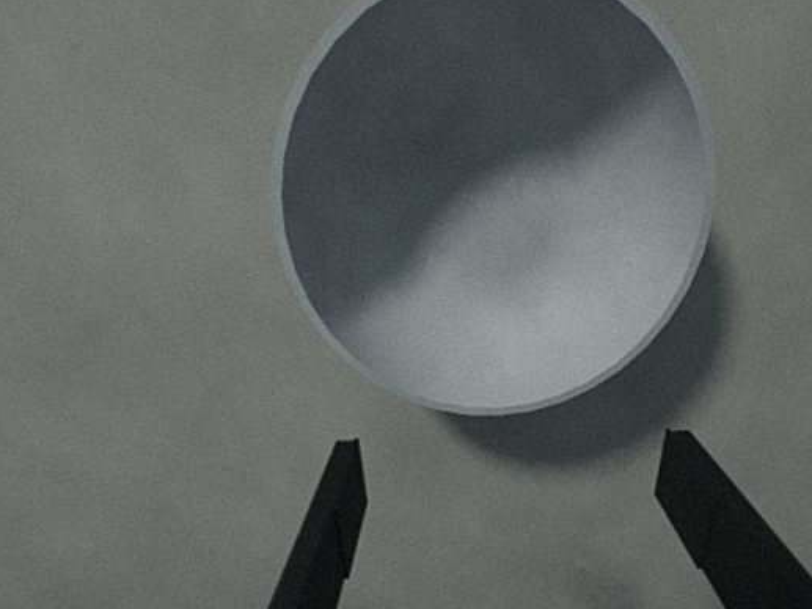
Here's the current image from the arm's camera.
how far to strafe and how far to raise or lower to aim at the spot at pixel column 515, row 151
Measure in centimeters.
0.9 centimeters right, 6.1 centimeters up
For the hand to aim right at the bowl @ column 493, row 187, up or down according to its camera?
up
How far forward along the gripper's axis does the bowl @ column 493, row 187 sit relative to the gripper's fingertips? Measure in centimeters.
9.4 centimeters
